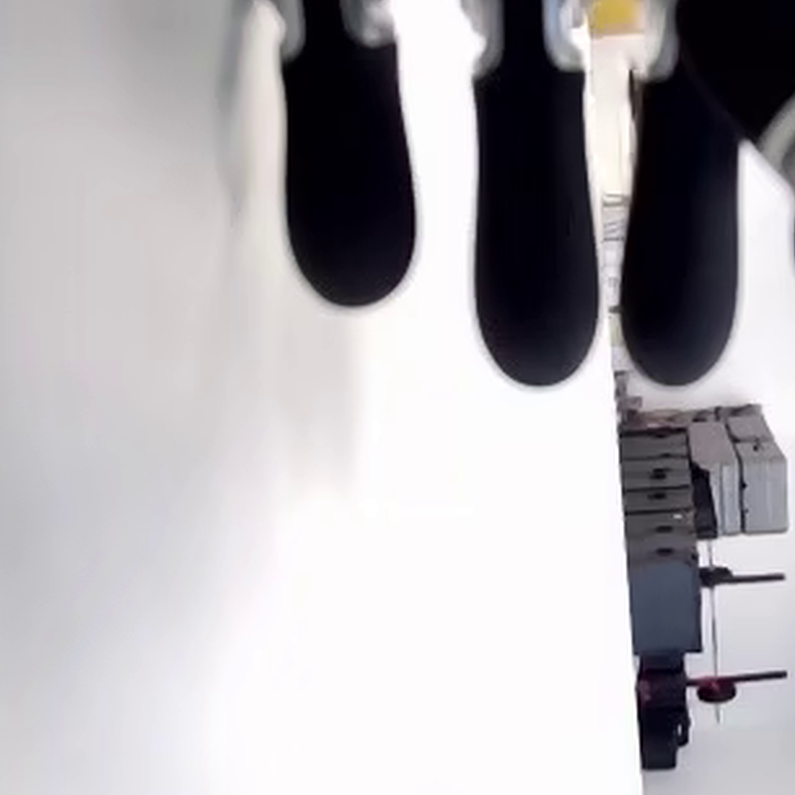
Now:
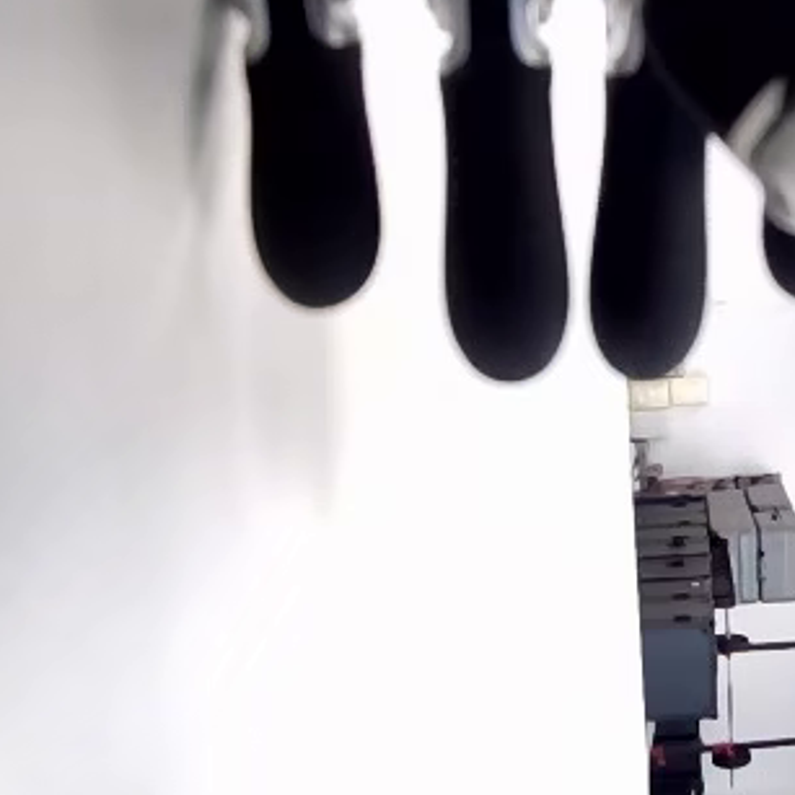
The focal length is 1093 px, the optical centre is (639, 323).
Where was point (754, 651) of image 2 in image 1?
[738, 583]
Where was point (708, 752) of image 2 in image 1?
[693, 686]
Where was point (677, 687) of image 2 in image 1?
[661, 622]
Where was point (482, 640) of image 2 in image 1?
[464, 572]
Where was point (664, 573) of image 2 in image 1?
[646, 506]
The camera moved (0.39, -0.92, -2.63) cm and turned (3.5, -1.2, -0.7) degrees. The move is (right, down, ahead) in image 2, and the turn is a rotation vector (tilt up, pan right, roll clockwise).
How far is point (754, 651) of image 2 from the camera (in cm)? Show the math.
In image 1: (738, 583)
Lens distortion: too large to triangulate
Estimated depth ≈ 342.0 cm
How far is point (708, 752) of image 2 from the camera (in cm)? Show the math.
In image 1: (693, 686)
Lens distortion: too large to triangulate
Estimated depth ≈ 335.0 cm
